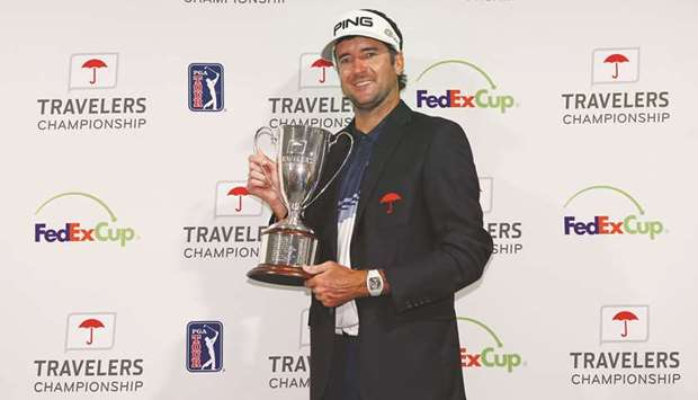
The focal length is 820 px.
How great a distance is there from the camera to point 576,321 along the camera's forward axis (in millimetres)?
3002

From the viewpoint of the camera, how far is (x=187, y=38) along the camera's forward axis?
3234 millimetres

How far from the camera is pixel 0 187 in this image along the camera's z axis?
10.4 feet

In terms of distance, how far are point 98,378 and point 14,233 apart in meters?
0.64

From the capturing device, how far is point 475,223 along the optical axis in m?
2.04

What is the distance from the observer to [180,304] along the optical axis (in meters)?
3.10

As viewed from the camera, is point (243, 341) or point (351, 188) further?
point (243, 341)

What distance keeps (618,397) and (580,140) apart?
0.95m

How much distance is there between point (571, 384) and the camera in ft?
9.78

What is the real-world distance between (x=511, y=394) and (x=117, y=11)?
2126 millimetres

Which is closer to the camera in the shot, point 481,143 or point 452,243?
point 452,243

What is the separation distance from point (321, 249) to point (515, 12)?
1446mm

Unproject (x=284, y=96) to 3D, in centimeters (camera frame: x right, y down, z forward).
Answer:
(-25, -40, 319)

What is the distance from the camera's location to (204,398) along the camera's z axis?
10.1 ft

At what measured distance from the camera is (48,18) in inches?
129

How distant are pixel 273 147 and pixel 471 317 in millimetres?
999

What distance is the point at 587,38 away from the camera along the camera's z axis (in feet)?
10.3

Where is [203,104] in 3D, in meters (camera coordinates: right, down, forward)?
(-0.57, -0.37, 3.18)

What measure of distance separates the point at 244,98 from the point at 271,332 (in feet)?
2.98

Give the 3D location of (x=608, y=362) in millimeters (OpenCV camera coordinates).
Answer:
(946, 591, 2986)
